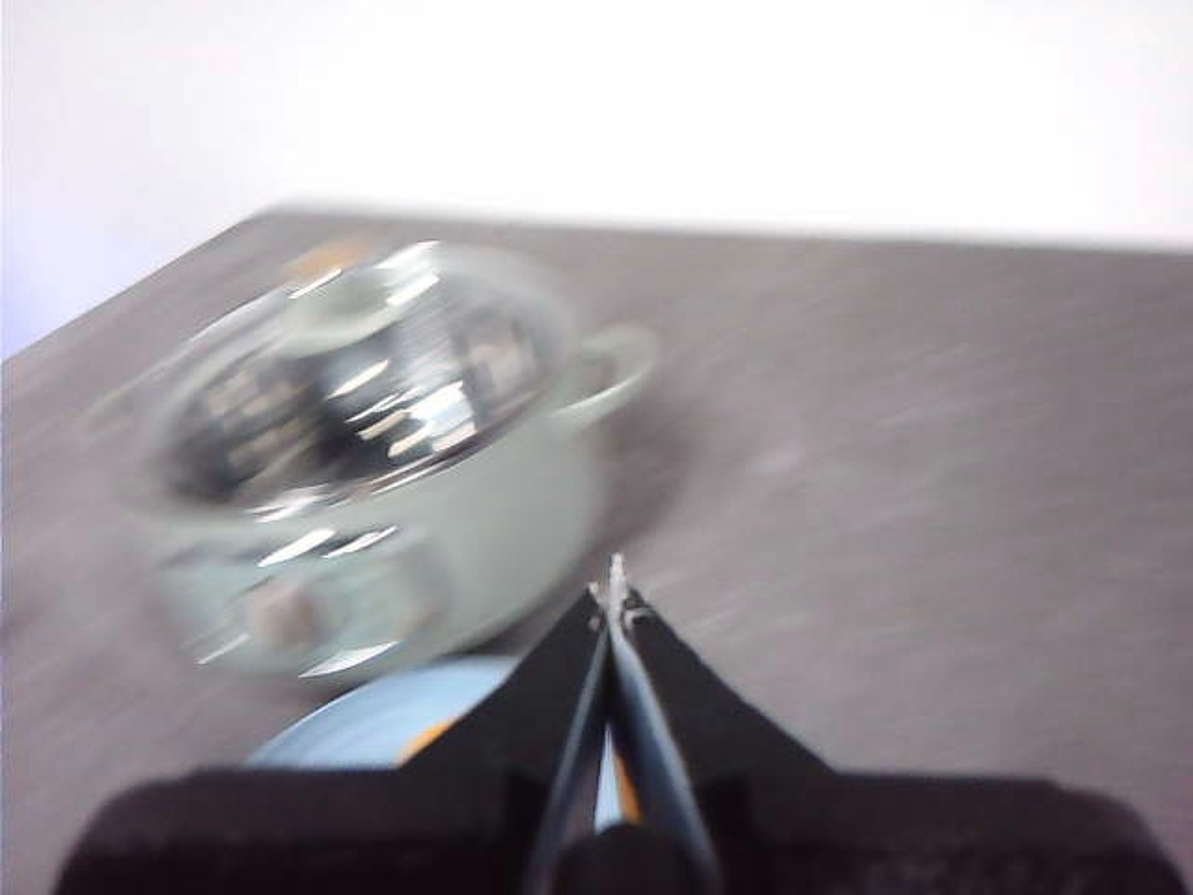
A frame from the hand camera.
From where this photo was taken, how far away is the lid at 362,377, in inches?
about 21.9 inches

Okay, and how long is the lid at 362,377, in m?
about 0.226 meters

